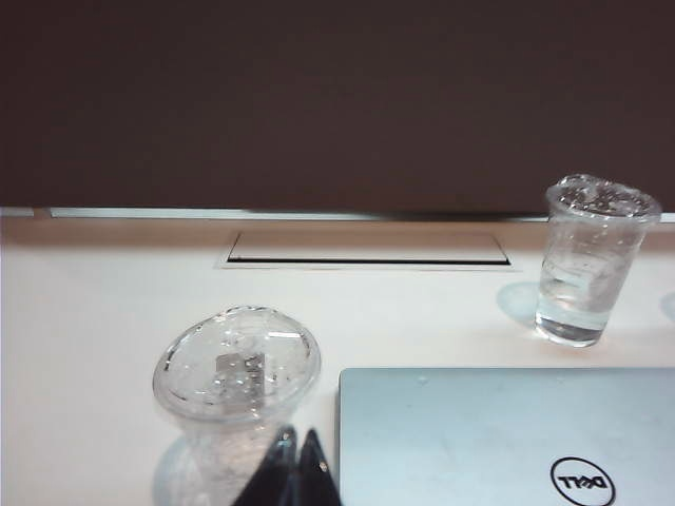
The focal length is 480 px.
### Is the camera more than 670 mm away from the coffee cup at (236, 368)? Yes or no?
No.

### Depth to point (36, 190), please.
Approximately 723 mm.

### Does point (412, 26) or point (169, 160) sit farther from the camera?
Point (169, 160).

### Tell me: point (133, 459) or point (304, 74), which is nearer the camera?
Point (133, 459).

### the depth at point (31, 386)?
Approximately 426 mm.

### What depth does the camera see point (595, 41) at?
Approximately 609 mm.

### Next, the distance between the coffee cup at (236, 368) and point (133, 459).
Approximately 157 mm.

